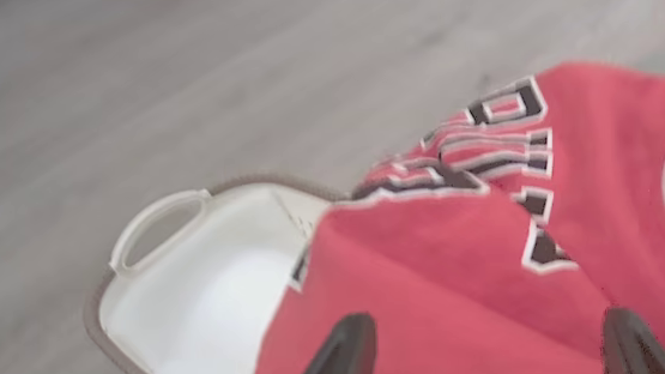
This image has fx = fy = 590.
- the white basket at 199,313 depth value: 60.3 cm.
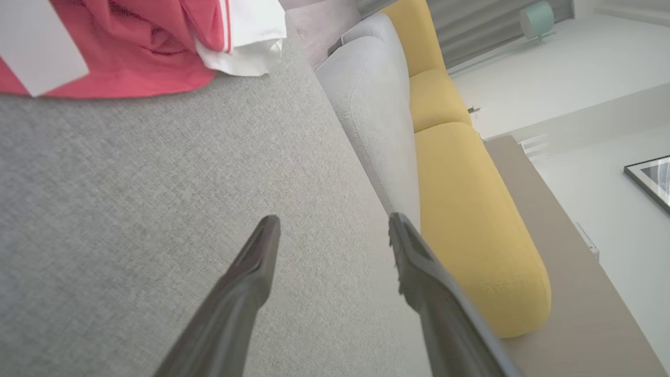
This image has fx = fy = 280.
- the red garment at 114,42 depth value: 12.8 cm.
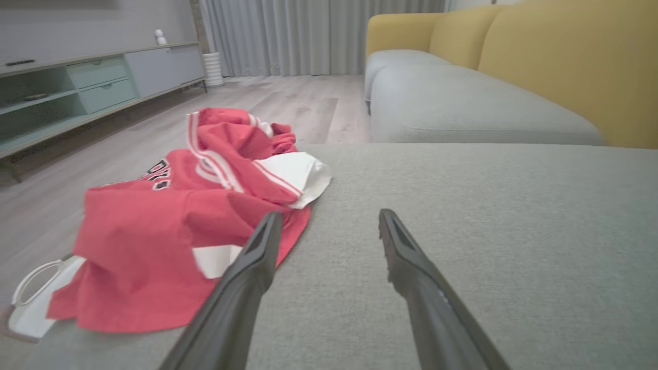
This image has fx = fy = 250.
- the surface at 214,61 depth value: 292.9 cm.
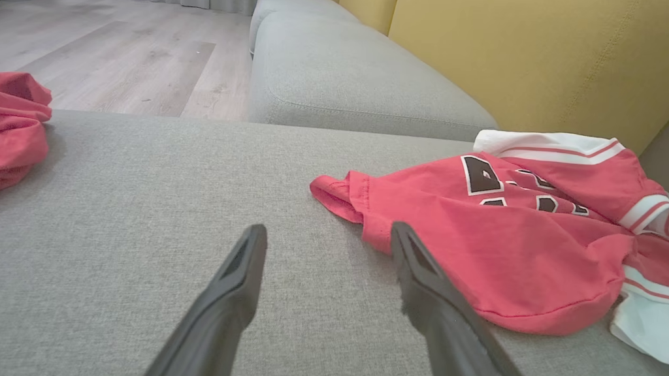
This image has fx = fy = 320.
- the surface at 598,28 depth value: 60.8 cm.
